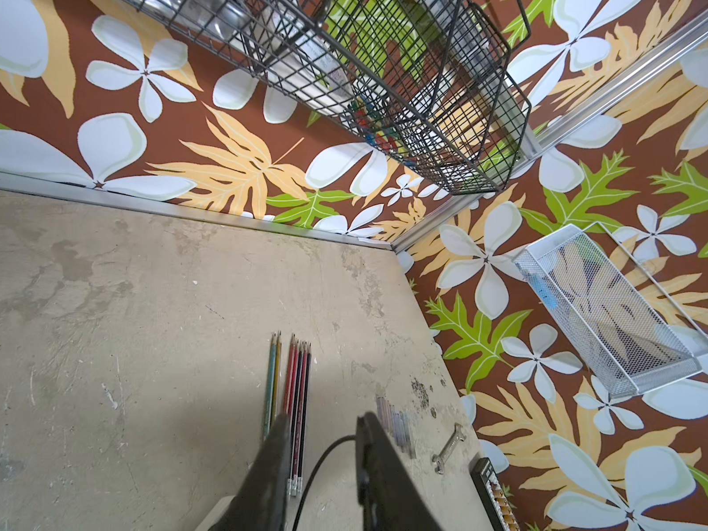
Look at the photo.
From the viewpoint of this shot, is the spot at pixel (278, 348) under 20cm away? no
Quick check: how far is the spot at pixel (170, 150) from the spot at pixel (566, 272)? 76.5cm
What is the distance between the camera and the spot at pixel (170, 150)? 36.2cm
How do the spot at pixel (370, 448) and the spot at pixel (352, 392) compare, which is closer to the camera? the spot at pixel (370, 448)
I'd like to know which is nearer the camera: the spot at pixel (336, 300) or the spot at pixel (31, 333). the spot at pixel (31, 333)
